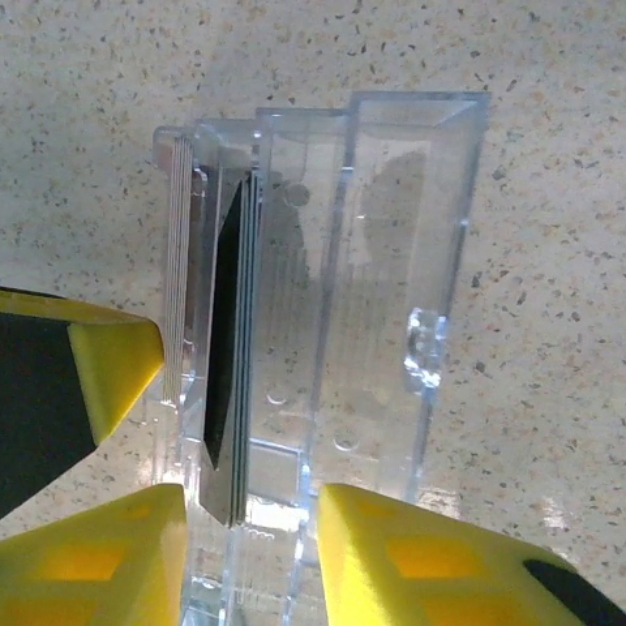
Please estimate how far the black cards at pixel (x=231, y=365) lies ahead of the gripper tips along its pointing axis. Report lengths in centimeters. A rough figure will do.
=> 4
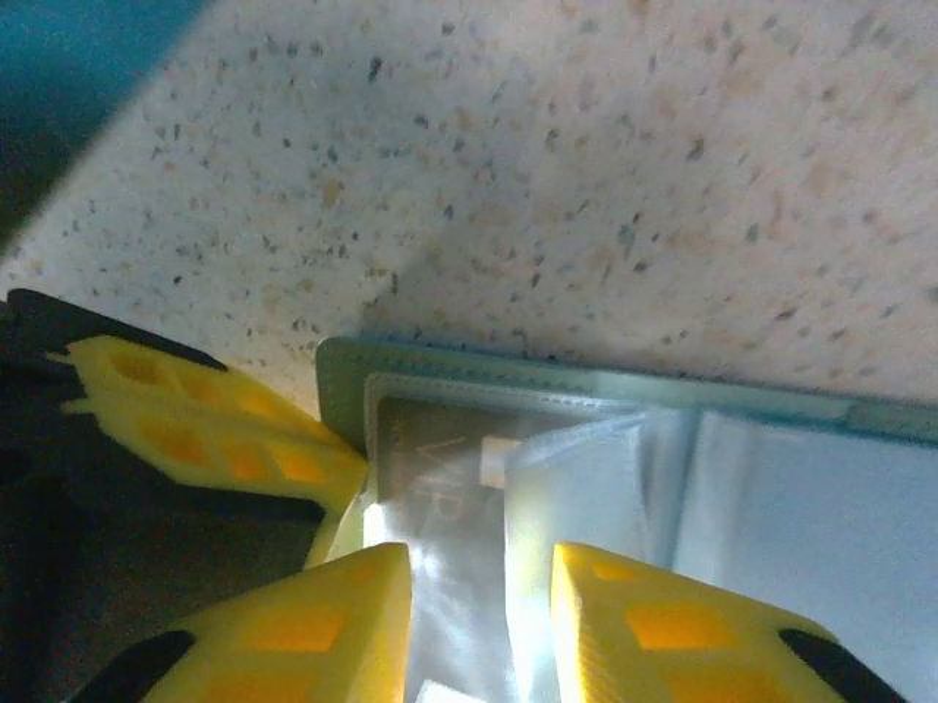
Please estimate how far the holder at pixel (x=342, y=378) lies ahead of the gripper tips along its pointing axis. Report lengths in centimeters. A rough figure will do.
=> 4
